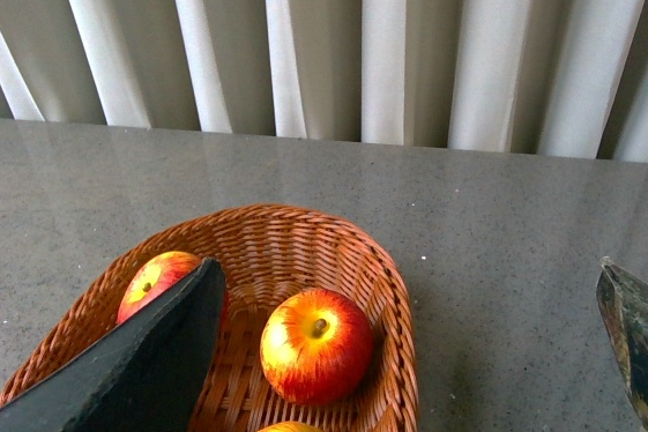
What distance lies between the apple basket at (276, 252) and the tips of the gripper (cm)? 33.1
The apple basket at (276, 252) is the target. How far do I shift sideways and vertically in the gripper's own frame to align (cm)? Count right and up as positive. [-8.8, -19.8]
